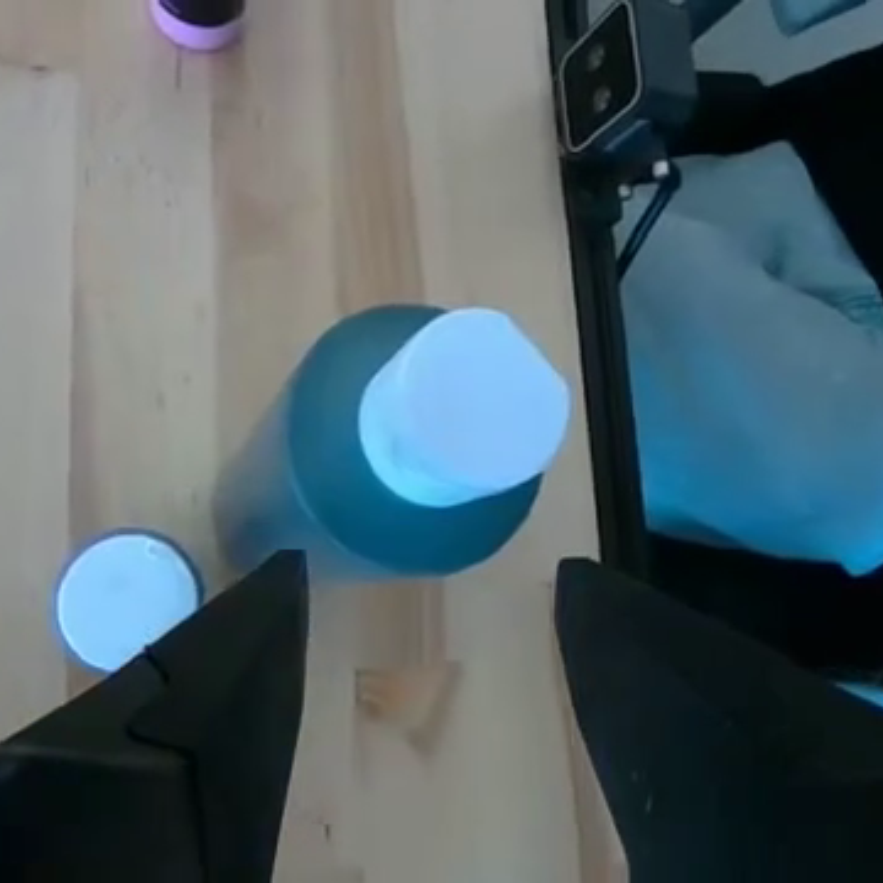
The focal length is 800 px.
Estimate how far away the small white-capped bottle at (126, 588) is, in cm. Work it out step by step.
True size ≈ 2.8 cm
Opposite edges: (61, 638), (181, 548)
Size in pixels = √((181 - 61)² + (638 - 548)²) = 150 px
Depth = focal length · true size / size in pixels = 800 · 2.8 / 150 = 14.9 cm
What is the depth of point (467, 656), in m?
0.277
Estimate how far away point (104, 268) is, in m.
0.266
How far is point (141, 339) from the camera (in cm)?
26.5
